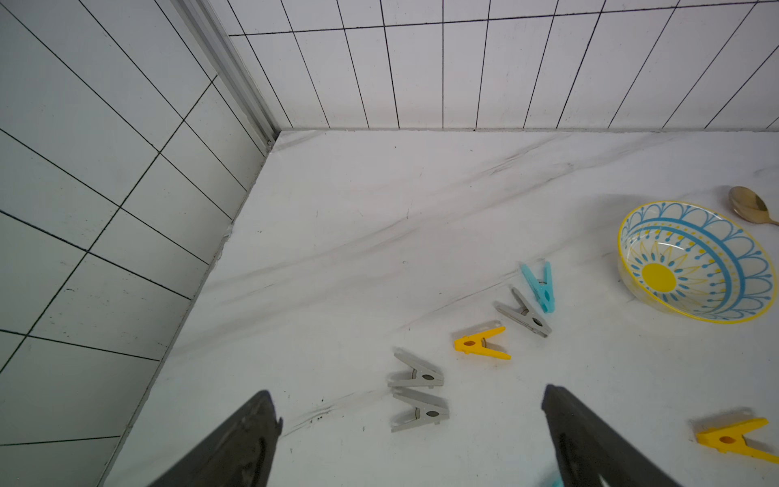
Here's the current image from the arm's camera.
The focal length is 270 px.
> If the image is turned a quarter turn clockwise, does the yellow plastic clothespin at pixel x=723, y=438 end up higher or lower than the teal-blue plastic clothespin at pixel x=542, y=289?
Lower.
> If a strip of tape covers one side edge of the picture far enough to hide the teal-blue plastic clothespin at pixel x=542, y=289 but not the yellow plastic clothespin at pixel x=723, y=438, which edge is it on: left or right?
Left.
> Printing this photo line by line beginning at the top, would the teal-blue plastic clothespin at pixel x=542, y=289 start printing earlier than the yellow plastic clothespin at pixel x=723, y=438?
Yes.
